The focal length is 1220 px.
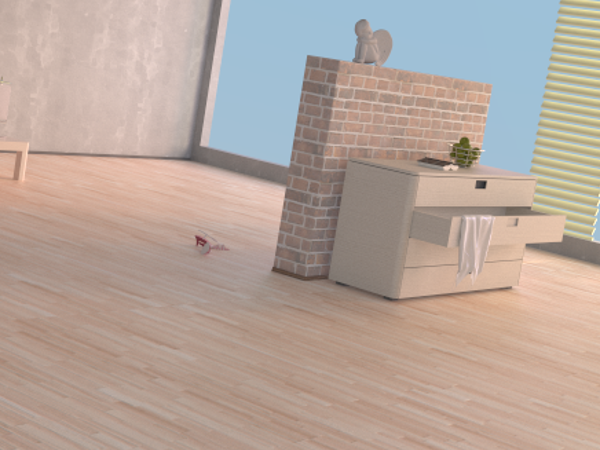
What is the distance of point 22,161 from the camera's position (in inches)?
298

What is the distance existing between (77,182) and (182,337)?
3.72m

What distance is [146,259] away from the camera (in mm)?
5735

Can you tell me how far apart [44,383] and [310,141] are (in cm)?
245

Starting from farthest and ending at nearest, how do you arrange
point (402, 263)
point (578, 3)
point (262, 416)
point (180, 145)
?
1. point (180, 145)
2. point (578, 3)
3. point (402, 263)
4. point (262, 416)

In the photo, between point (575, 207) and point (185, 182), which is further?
point (185, 182)

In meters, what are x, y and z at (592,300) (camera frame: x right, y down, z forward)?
(1.57, 0.41, 6.54)

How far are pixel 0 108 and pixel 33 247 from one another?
2.22 meters

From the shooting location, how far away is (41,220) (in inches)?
249

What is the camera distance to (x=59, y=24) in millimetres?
8969

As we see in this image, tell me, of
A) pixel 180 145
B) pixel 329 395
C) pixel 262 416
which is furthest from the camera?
pixel 180 145

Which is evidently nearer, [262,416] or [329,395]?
[262,416]

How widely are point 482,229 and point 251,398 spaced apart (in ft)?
7.17

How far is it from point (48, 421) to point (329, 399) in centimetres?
97

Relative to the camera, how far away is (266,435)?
11.4 feet

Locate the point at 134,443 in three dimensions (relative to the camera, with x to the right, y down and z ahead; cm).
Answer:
(-43, 57, 324)

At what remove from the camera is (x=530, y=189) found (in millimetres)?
6402

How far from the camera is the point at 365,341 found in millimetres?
4777

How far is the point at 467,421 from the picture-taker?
3.91 metres

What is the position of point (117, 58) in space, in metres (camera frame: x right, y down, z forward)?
(-1.41, -1.29, 9.46)

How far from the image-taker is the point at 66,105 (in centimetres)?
918

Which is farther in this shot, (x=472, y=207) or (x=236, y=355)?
(x=472, y=207)

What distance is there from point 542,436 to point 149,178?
526cm
